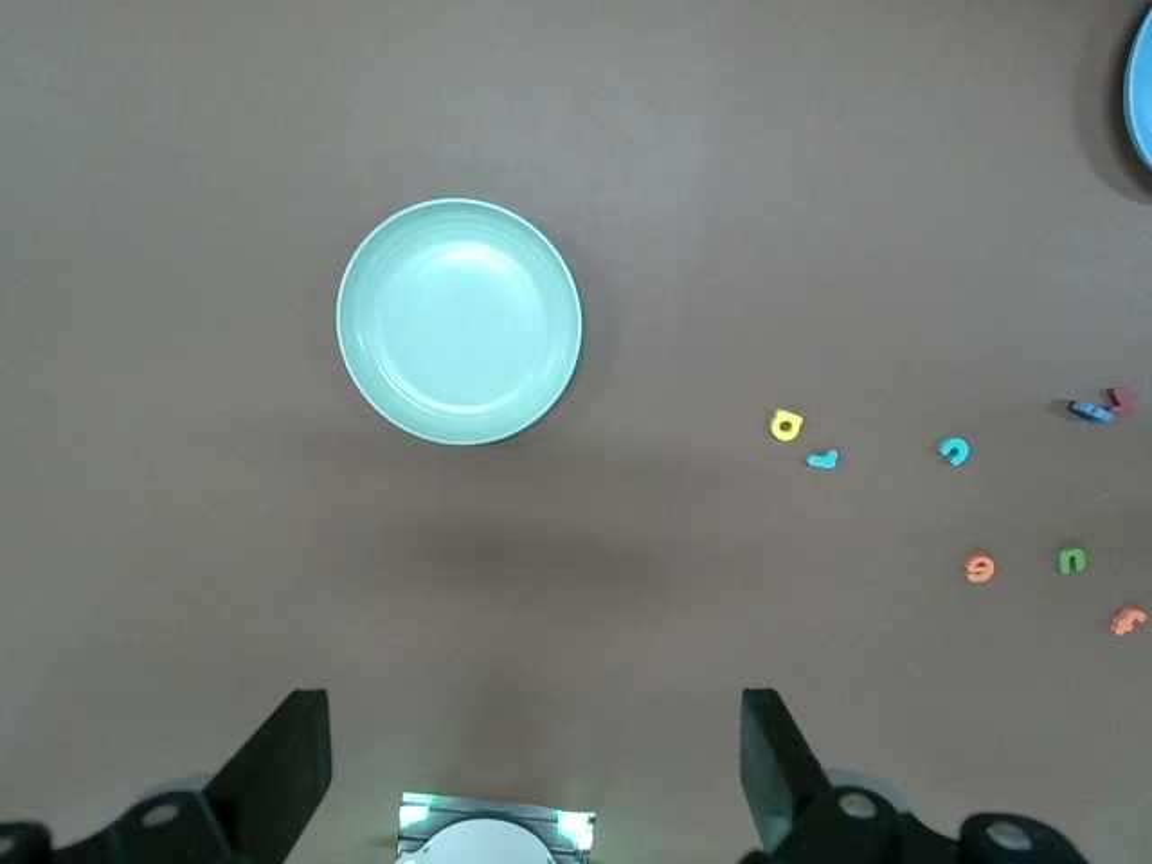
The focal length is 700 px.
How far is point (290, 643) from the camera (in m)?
0.646
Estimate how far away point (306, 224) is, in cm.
56.5
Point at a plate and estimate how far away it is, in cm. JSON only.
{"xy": [458, 305], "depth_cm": 57.8}
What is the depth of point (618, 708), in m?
0.672
